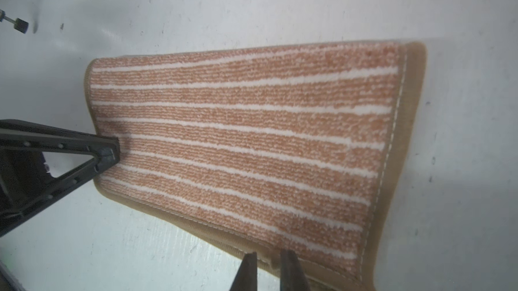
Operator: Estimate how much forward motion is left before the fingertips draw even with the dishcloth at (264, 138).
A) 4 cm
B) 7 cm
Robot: A) 4 cm
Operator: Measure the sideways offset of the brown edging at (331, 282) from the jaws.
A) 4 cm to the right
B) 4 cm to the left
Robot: A) 4 cm to the right
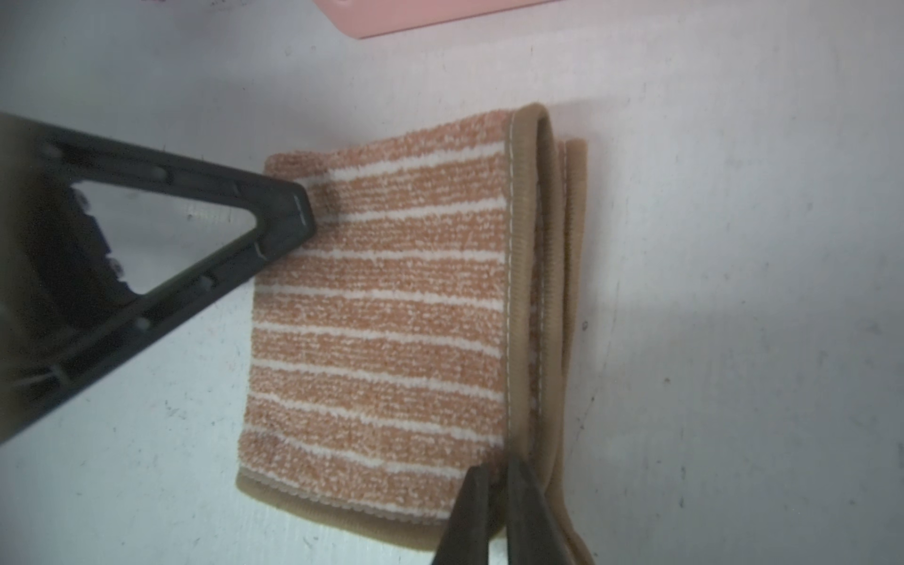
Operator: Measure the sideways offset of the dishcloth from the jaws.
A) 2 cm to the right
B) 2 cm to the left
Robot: B) 2 cm to the left
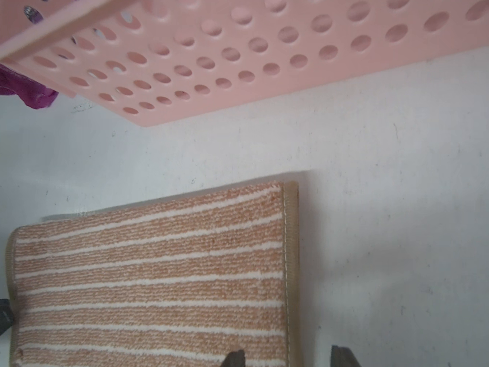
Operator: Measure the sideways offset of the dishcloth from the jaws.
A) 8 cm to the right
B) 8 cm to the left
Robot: B) 8 cm to the left
